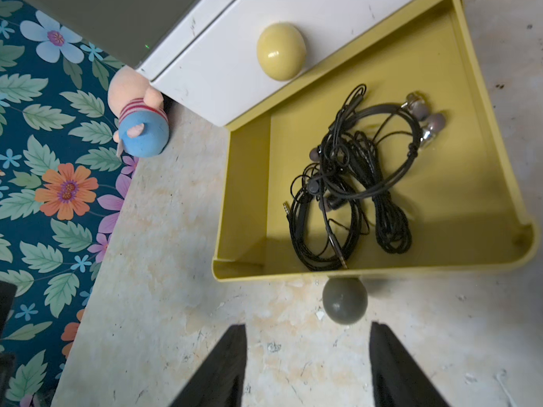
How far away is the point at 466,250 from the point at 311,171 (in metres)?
0.131

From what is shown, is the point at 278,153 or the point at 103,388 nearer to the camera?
the point at 278,153

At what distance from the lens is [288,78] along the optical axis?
0.150 m

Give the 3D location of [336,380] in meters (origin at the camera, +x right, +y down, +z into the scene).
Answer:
(0.047, 0.115, 0.184)

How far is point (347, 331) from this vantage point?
0.187 metres

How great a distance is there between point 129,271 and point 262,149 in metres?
0.315

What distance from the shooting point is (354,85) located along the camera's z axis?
232 mm

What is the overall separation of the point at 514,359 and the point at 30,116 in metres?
0.733

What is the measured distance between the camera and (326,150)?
21.0cm

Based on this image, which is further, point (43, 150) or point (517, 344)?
point (43, 150)

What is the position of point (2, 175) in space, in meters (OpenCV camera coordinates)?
(-0.467, -0.048, 0.514)

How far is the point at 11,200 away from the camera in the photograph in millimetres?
524

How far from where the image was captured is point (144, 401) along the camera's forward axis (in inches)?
12.81

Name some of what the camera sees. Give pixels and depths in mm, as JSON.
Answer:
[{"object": "earphones", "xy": [351, 181], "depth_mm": 210}, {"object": "knob", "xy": [344, 300], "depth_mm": 153}]

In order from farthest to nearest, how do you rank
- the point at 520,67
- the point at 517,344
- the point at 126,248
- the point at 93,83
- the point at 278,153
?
the point at 93,83 → the point at 126,248 → the point at 278,153 → the point at 520,67 → the point at 517,344

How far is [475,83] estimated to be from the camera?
0.399 ft

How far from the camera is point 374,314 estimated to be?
17.7 centimetres

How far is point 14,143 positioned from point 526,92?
0.724 m
